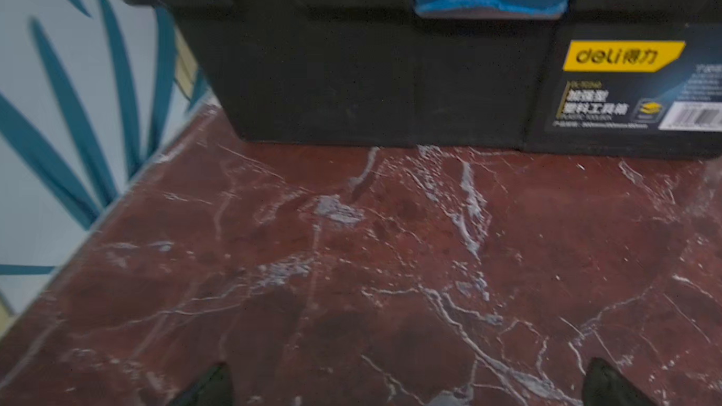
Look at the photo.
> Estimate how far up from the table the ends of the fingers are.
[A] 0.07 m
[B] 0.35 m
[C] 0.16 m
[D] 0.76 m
A
